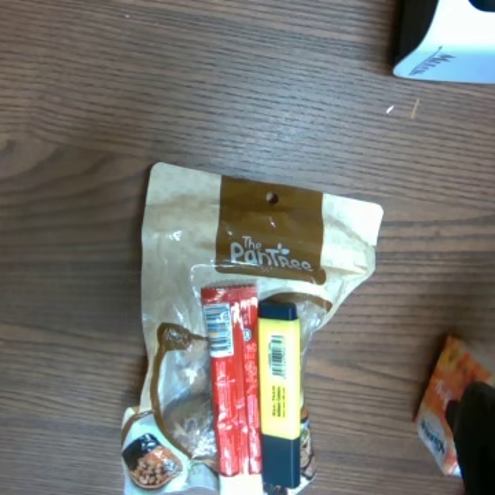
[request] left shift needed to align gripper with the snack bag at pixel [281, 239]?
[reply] no
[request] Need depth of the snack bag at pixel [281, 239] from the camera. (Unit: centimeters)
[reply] Its depth is about 27.4 centimeters.
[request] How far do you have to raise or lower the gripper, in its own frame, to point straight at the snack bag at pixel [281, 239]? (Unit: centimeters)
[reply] Move 4.4 centimeters down.
